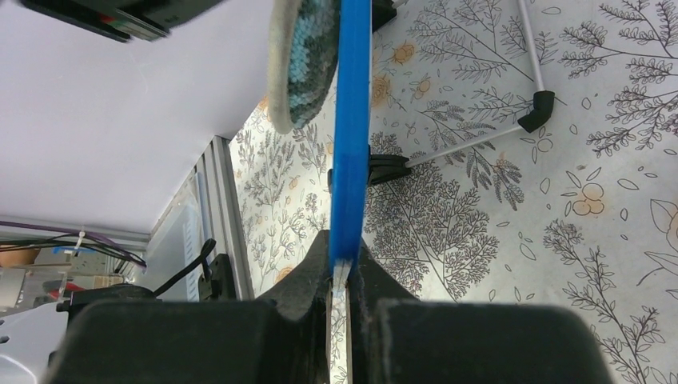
1. How much farther into the scene does the surface at (624,126) lie than the surface at (347,214), in centimeters? Spell it out.
nine centimetres
2. How much farther into the scene does the surface at (52,354) lie than the surface at (550,220), in centimeters? Spell it out.
seven centimetres
3. How much farther into the scene does the surface at (260,90) lie than the surface at (650,155), in centimeters? Spell it out.
thirty-five centimetres
4. What's the camera depth reading for the surface at (37,222), in centimeters? Spell it out.
fifty-eight centimetres
5. Judging from the image, how far is the surface at (347,214) from the surface at (550,220), in centimeters? Spell it out.
fifteen centimetres
